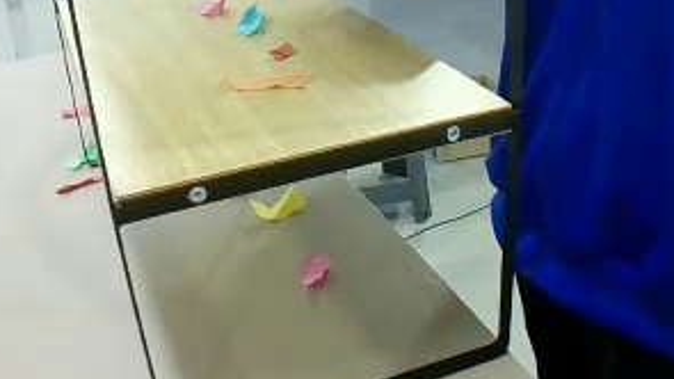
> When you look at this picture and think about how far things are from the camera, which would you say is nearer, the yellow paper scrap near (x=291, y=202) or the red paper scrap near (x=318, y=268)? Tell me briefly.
The red paper scrap, I think.
